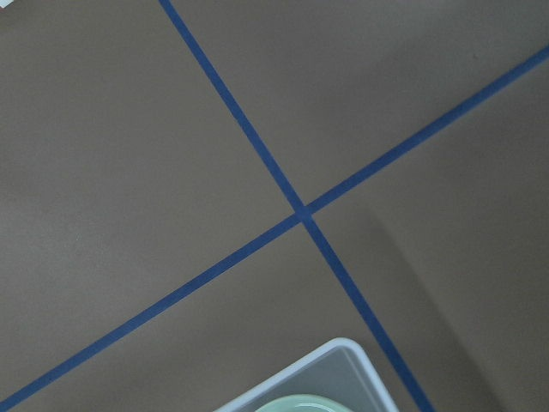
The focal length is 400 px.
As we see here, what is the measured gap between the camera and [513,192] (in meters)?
0.331

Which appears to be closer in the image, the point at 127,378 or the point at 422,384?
the point at 422,384

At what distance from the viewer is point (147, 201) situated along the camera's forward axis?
382 millimetres

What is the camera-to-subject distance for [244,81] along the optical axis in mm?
391

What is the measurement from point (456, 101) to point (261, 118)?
17.7 cm

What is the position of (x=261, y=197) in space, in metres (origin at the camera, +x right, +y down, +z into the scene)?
(-0.013, -0.010, 0.365)

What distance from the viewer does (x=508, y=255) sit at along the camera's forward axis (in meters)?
0.322

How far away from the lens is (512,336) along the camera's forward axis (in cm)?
31.0

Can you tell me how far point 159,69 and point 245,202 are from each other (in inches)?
6.74

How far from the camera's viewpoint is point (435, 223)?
1.103ft

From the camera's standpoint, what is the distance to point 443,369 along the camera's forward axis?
314 mm

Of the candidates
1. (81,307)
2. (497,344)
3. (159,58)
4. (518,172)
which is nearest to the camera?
(497,344)

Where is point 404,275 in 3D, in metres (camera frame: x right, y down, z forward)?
(0.108, 0.055, 0.332)

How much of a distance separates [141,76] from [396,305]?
33.1 centimetres

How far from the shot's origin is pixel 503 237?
1.068ft

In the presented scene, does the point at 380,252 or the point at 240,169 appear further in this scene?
the point at 240,169

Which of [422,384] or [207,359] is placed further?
[207,359]

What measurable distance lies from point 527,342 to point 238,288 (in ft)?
0.769

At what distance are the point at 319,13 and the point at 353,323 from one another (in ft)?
0.965

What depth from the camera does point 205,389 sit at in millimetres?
340

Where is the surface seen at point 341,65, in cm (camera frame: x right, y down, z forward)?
(6.3, -13.5, 37.8)

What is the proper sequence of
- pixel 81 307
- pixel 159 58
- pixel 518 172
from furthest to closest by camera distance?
pixel 159 58
pixel 81 307
pixel 518 172

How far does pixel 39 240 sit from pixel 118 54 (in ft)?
0.681
